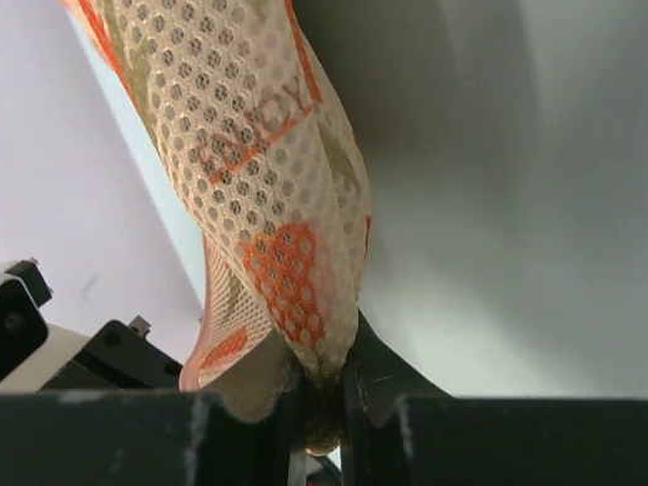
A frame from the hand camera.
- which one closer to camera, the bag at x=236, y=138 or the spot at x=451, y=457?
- The spot at x=451, y=457 is nearer the lens.
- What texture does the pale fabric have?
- It is a mesh covered in small round holes.
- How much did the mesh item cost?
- Can't tell from the photo.
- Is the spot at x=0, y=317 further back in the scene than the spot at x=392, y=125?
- yes
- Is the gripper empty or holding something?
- It is holding the bunched end of a mesh item.
